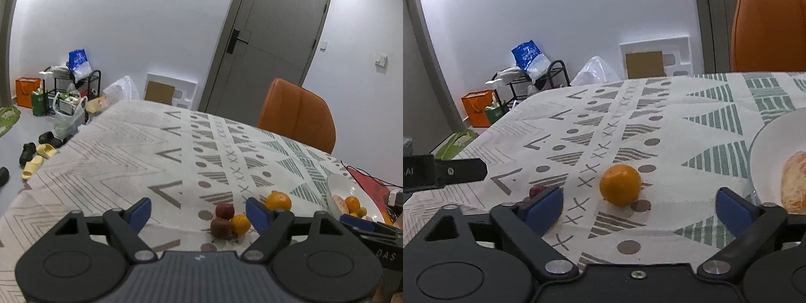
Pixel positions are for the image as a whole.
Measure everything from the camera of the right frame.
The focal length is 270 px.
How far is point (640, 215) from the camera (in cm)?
22.4
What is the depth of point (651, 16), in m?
1.567
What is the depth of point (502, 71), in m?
1.831
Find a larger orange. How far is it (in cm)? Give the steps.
Pixel: (620, 185)
Opposite edges: (613, 205), (627, 164)
Apparent size = sqrt((627 - 613)^2 + (205 - 164)^2) = 43 px
Real size ≈ 3.8 cm
Depth = focal length * real size / apparent size = 270 * 3.8 / 43 = 23.9 cm
